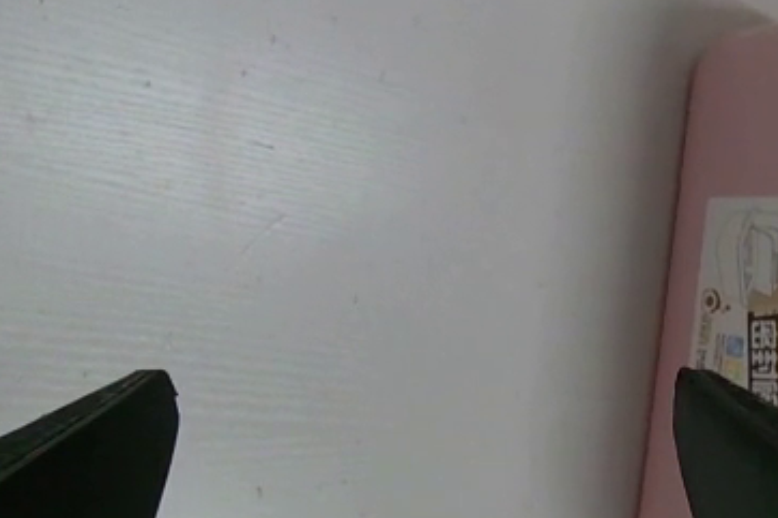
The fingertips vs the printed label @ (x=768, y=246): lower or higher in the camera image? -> Lower
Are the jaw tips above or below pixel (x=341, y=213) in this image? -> Below
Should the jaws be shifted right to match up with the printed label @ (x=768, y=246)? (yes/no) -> Yes
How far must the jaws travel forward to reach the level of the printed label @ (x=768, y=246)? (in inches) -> 8.9 inches
